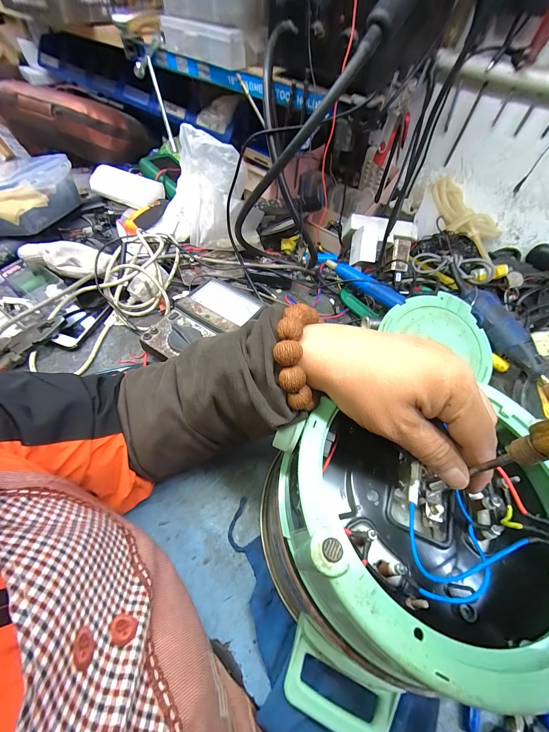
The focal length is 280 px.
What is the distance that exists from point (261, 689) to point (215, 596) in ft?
0.257

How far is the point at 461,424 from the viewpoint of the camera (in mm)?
175

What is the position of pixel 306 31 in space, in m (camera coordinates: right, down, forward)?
(0.039, -0.407, 0.343)

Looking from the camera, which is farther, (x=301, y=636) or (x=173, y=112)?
(x=173, y=112)

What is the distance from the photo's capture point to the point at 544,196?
51.4cm

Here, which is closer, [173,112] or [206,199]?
[206,199]

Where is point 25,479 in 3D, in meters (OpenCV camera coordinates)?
(-0.177, 0.080, 0.200)

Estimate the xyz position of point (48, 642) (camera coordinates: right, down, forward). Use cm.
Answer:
(-10.1, 12.3, 12.6)

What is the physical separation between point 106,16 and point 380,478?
72.0 cm

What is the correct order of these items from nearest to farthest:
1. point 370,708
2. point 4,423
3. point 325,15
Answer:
point 4,423
point 370,708
point 325,15

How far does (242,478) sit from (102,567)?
0.177 meters

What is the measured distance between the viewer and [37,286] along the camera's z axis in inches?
18.82

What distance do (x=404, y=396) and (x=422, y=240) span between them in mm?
531

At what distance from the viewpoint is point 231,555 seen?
29.8 centimetres

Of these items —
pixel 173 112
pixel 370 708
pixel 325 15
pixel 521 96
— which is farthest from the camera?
pixel 173 112

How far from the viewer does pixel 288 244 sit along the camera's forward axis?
1.840ft

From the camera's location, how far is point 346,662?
0.228 m

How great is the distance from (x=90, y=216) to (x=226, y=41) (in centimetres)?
43.5

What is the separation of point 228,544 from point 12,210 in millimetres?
608

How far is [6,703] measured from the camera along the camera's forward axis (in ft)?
0.393

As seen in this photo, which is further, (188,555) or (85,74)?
(85,74)

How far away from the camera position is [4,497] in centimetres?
18.0

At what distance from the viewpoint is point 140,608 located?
184 mm
